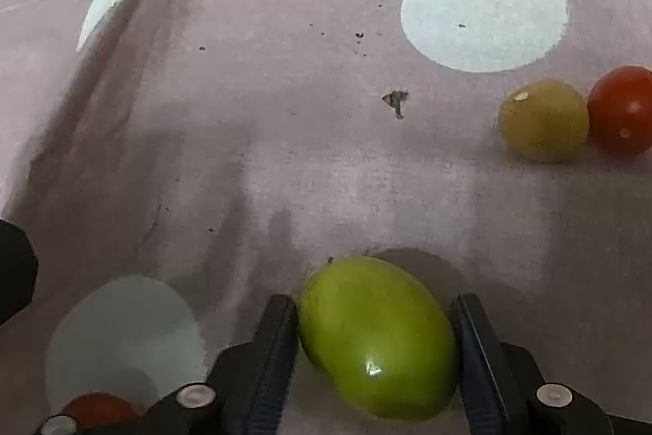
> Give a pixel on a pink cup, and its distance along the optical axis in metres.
I don't see a pink cup.
